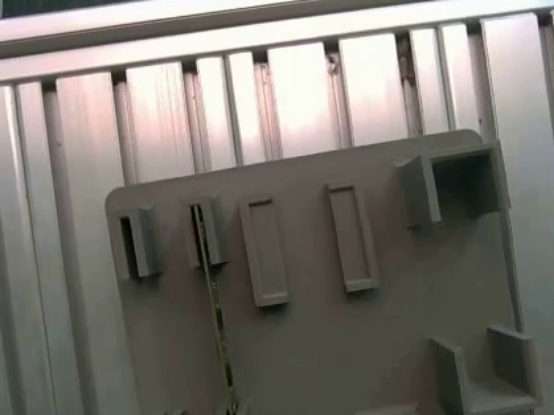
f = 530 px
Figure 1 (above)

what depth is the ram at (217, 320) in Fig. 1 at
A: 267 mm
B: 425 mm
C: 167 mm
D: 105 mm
A

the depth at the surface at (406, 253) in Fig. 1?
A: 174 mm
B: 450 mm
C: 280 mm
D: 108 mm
C

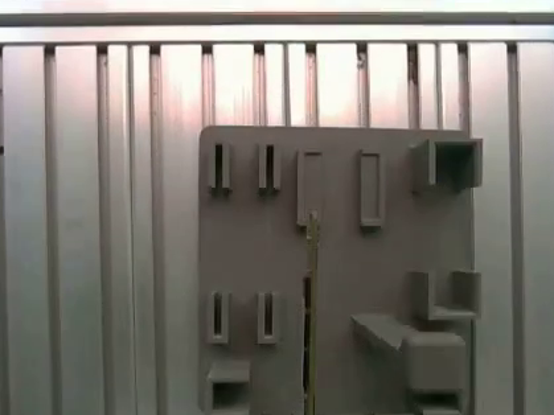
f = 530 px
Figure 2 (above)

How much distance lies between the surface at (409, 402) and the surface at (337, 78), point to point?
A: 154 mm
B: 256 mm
B

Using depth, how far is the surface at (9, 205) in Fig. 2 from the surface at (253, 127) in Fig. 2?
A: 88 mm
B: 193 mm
B

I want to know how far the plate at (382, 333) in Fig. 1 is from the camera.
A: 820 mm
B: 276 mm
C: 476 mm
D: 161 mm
B

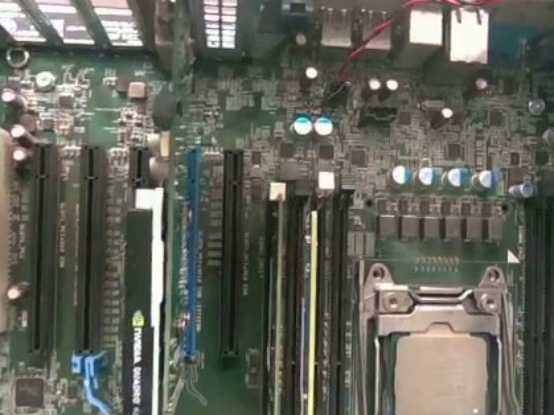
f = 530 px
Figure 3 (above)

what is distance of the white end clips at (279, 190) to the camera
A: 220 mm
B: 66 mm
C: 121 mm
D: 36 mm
A

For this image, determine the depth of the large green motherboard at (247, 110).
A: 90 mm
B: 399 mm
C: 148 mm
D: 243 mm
D

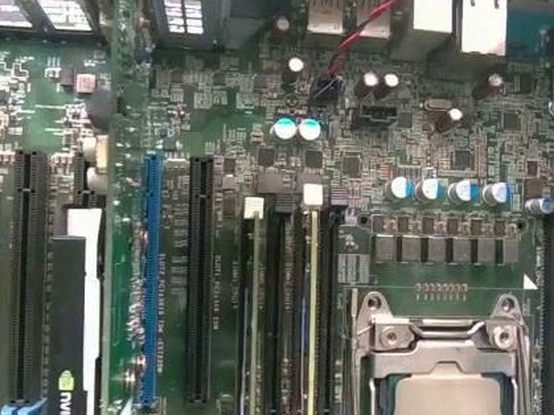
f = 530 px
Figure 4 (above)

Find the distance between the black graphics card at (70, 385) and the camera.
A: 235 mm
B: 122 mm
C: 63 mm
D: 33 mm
B

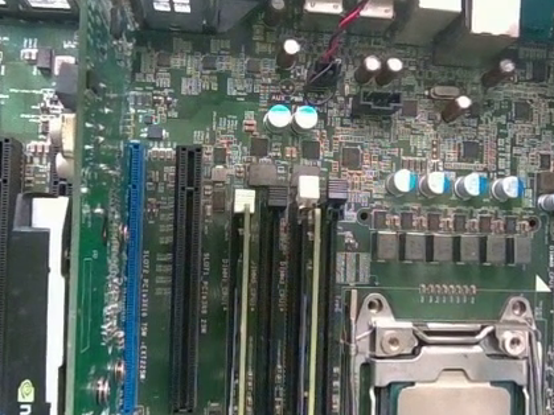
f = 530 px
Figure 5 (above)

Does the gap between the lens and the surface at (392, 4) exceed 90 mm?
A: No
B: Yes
B

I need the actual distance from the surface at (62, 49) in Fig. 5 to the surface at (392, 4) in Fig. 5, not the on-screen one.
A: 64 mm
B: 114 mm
B

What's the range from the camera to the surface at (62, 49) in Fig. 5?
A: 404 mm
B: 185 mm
B

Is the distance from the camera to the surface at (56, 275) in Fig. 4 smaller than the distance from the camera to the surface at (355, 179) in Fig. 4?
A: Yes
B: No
A

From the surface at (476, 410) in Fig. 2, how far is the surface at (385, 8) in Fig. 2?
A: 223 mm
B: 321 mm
B

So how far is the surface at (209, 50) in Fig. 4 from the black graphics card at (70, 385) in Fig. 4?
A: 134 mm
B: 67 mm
A

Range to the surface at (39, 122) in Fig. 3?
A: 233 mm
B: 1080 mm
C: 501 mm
A

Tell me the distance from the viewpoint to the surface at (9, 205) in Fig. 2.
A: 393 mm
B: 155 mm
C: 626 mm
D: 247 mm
A

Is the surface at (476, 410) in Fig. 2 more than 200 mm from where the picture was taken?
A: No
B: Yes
B

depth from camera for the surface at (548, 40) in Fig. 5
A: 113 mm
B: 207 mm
B

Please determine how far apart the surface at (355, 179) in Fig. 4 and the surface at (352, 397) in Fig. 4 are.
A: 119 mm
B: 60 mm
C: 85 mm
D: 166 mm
C

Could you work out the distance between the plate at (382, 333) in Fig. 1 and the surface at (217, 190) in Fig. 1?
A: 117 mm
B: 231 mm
A

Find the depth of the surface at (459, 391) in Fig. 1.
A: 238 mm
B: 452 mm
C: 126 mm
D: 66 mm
A

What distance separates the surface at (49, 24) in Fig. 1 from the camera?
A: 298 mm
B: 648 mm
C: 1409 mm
A

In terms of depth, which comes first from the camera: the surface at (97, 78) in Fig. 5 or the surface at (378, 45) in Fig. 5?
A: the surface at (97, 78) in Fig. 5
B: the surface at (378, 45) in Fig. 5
A

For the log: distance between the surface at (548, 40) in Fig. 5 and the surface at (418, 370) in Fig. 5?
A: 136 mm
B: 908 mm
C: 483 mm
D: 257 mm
A

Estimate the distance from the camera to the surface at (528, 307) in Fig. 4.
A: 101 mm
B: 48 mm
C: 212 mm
C

